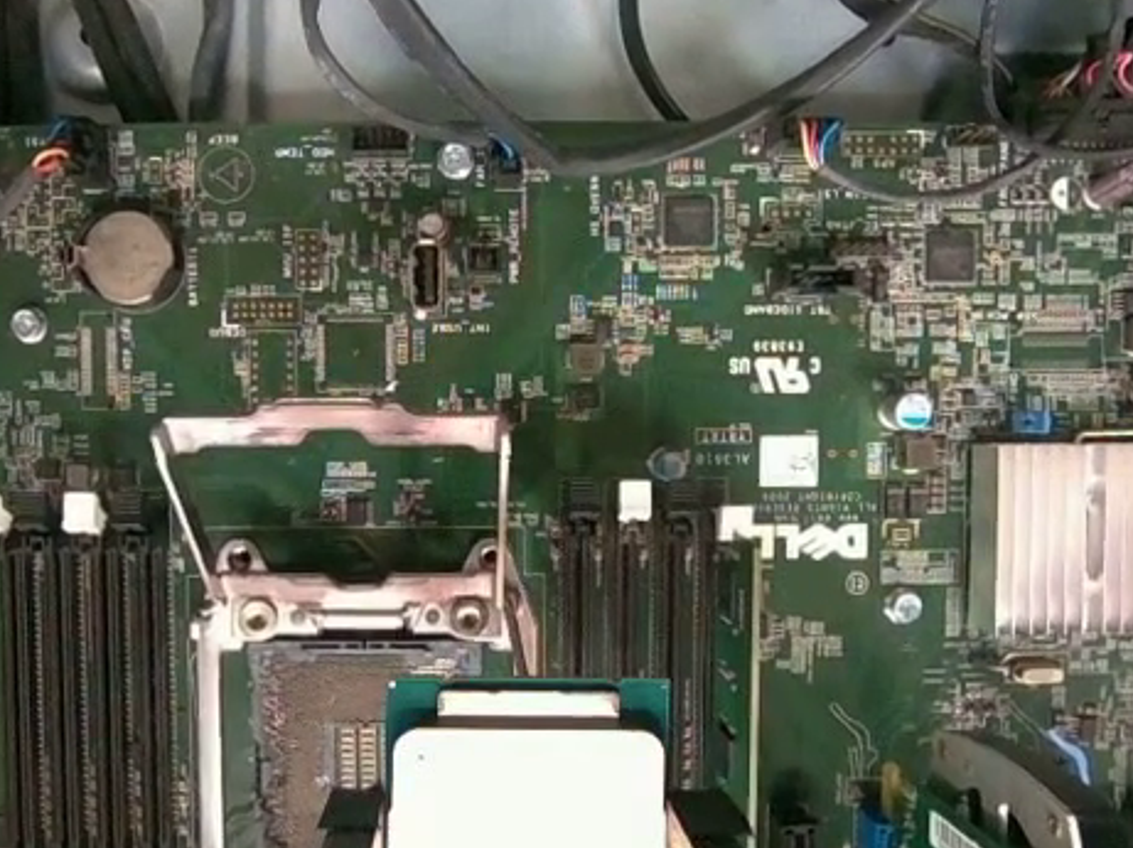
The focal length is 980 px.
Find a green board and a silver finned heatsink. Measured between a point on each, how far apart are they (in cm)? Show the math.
Green board: pixel (618, 313), depth ≈ 21.9 cm
Silver finned heatsink: pixel (1082, 527), depth ≈ 20.9 cm
Offset across the image ≈ 11.0 cm
Depth offset = 21.9 - 20.9 = 1.0 cm
Straight-line distance = √(offset across the image² + depth offset²) = √(11.0² + 1.0²) = 11.0 cm
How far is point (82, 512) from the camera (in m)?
0.20
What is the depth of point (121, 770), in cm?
22.0
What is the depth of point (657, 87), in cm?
21.8
